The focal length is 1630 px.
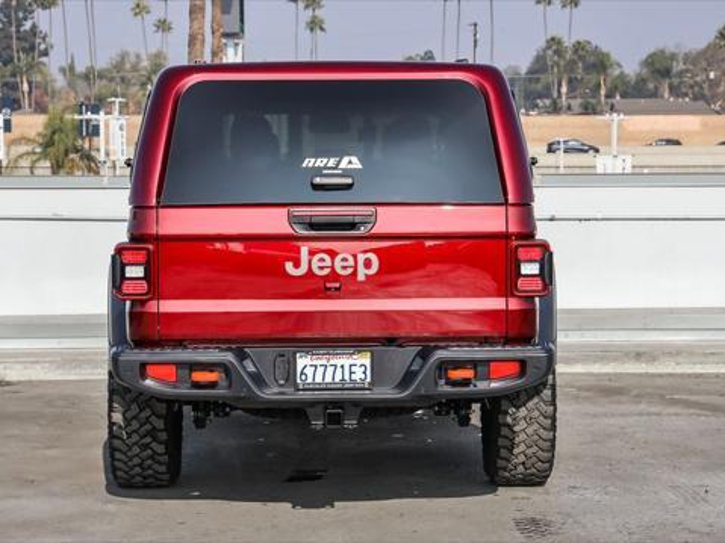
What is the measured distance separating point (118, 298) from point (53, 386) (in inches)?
208

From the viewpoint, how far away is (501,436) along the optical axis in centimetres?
834

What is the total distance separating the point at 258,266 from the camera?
7500 mm

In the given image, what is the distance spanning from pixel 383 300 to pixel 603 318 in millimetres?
7754

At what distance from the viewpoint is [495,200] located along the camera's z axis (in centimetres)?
759

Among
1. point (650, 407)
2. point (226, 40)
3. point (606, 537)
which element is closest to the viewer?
point (606, 537)

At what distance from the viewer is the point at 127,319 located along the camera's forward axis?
7.61 m

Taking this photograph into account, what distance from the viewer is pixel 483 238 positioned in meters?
7.55

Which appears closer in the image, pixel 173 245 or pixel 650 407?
pixel 173 245

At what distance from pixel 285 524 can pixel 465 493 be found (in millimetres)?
1122

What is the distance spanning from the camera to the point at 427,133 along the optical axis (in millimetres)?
7683

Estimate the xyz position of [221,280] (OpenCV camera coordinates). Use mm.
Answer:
(-647, 42, 7512)

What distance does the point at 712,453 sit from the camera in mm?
9601

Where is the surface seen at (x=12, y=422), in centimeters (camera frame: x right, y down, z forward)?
(-233, 101, 1092)

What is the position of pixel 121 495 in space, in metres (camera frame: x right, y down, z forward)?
(-1.25, 1.16, 8.49)

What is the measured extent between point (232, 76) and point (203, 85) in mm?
144

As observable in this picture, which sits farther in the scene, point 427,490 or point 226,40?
point 226,40

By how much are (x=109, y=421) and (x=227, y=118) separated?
1738 mm

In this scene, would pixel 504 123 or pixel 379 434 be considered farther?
pixel 379 434

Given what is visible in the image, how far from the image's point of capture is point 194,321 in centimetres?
756

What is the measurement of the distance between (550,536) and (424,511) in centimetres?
79

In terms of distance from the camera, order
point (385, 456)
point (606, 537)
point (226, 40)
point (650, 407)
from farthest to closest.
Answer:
point (226, 40), point (650, 407), point (385, 456), point (606, 537)

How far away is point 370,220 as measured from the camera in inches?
297
